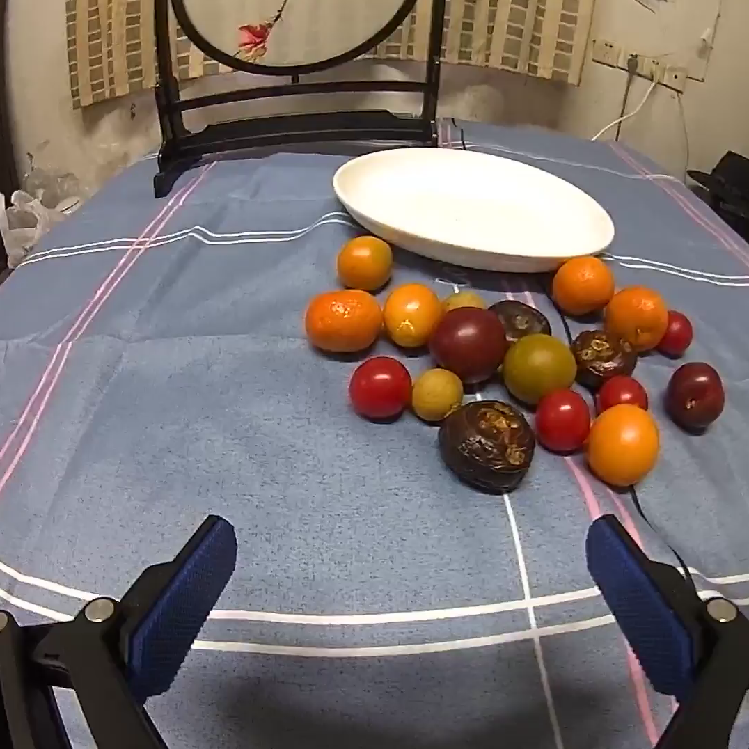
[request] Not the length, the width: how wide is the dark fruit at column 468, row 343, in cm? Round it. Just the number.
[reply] 4
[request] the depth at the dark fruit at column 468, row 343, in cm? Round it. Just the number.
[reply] 21
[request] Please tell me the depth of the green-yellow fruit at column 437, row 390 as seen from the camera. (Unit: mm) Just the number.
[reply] 203
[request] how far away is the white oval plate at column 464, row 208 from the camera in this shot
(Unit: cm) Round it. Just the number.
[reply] 38
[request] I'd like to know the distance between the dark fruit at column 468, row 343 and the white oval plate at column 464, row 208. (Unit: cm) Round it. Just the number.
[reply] 23
